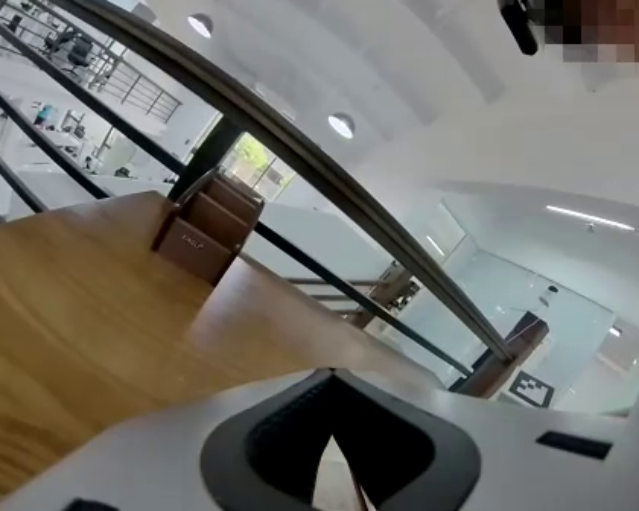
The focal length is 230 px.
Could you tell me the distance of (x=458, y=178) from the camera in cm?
229.4

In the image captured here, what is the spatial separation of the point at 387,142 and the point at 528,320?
5.156 metres

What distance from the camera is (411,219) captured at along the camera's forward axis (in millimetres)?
3369

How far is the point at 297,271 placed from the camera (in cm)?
224.7

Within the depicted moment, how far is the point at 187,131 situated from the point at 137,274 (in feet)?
26.372

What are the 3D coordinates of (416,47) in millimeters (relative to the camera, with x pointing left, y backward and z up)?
(-1360, -2479, 2995)

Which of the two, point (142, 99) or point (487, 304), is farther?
point (142, 99)

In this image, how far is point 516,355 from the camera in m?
0.977

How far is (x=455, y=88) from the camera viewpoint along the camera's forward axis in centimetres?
267.5

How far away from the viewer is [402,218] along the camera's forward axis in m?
3.255

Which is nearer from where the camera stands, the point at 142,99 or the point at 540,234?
the point at 540,234

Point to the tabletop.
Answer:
[25, 336]

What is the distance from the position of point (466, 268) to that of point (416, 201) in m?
1.728

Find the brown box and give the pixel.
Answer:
(207,230)

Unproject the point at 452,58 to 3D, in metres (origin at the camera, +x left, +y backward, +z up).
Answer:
(-1.769, -2.258, 2.669)

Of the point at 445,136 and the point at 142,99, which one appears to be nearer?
the point at 445,136

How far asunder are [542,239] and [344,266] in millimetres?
3220

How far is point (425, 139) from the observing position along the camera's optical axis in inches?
140.76

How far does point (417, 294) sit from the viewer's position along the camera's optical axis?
4.128 meters
